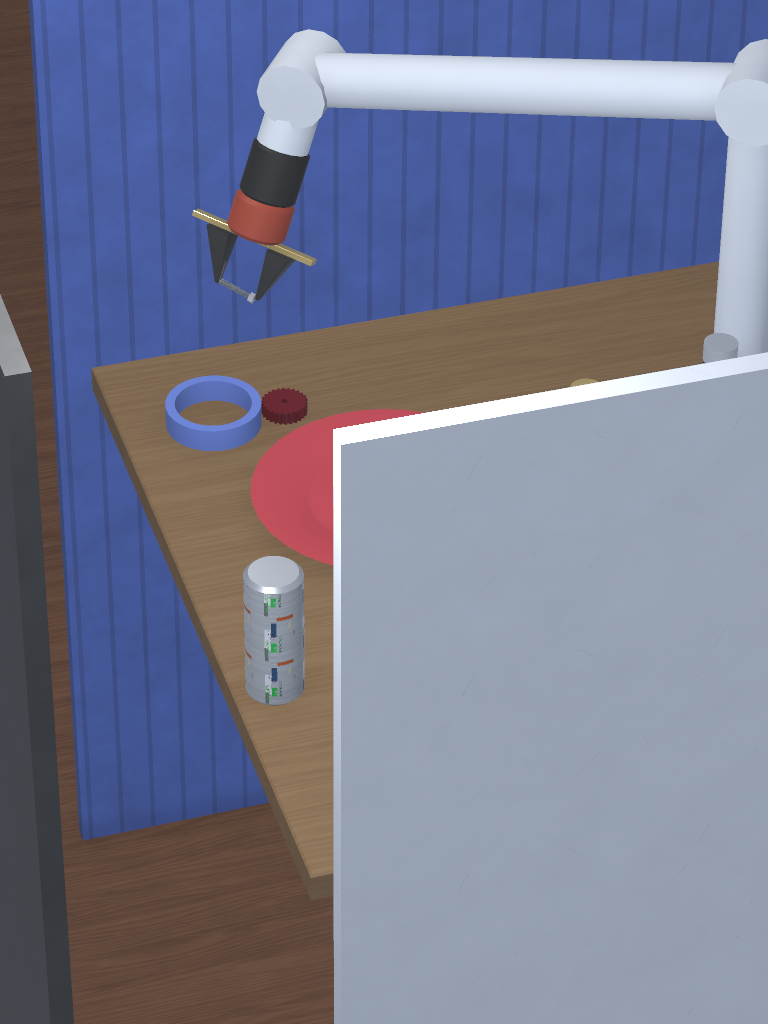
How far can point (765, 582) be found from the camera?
8.904ft

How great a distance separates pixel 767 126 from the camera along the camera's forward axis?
3.124 meters

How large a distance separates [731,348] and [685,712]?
39.4cm

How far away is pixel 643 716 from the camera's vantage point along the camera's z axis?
2760 mm

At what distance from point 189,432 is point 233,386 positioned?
0.085m

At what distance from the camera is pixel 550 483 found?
258.7cm

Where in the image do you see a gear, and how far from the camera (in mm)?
[284, 406], 3439 mm

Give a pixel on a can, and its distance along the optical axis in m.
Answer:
[274, 630], 3.040 m

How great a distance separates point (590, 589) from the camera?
2.662m

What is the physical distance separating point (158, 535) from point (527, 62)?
568 mm

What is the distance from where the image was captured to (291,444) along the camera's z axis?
11.114 feet

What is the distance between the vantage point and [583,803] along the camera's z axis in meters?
2.797

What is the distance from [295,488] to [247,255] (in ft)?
1.349

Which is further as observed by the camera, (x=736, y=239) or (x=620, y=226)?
(x=620, y=226)

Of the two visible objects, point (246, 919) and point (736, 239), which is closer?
point (736, 239)

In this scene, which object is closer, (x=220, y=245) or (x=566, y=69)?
(x=566, y=69)

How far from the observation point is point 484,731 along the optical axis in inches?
106.94

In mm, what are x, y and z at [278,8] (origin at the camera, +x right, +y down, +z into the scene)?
(-106, -506, 3498)

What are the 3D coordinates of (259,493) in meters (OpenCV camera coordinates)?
(-0.119, -0.018, 3.323)
